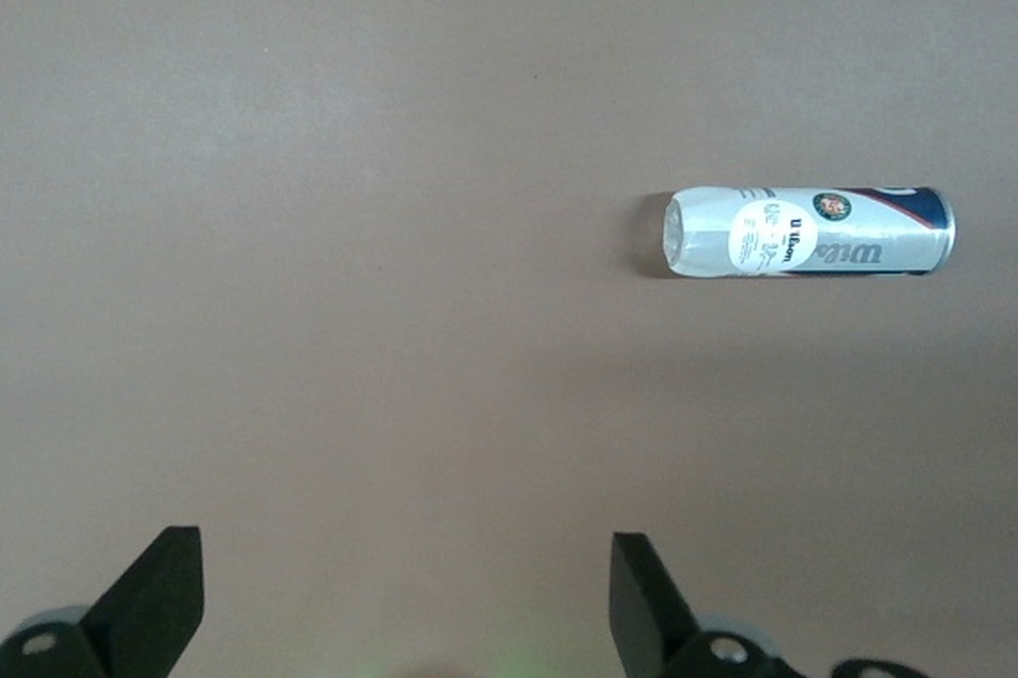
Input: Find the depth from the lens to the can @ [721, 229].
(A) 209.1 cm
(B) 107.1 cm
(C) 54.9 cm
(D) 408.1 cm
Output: (C) 54.9 cm
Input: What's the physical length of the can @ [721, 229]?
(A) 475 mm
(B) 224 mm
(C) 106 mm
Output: (B) 224 mm
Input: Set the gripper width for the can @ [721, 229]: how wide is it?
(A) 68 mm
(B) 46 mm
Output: (A) 68 mm
